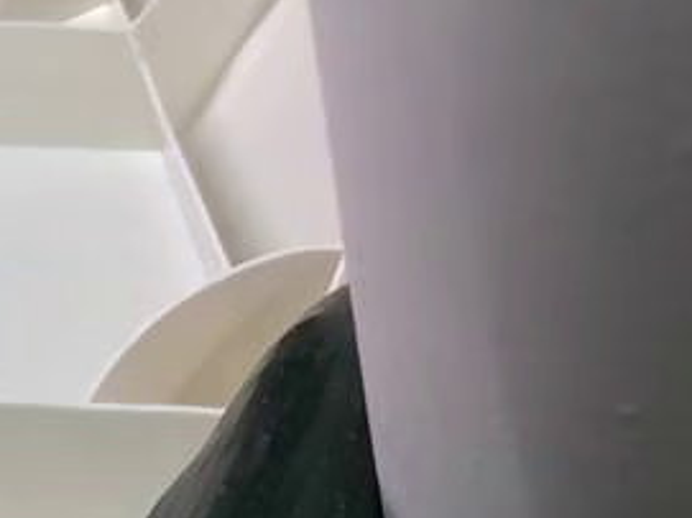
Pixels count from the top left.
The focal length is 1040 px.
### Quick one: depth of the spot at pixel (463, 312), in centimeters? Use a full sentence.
The spot at pixel (463, 312) lies at roughly 5.2 centimeters from the camera.

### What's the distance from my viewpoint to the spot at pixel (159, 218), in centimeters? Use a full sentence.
The estimated depth of the spot at pixel (159, 218) from the camera is 24.9 centimeters.

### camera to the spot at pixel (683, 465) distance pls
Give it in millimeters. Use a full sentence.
Along the camera's viewing axis, the spot at pixel (683, 465) is 50 millimeters out.

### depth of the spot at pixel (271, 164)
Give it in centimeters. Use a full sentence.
The estimated depth of the spot at pixel (271, 164) from the camera is 25.7 centimeters.

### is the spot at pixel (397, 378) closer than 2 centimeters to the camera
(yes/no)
no

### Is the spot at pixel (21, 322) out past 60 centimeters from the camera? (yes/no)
no

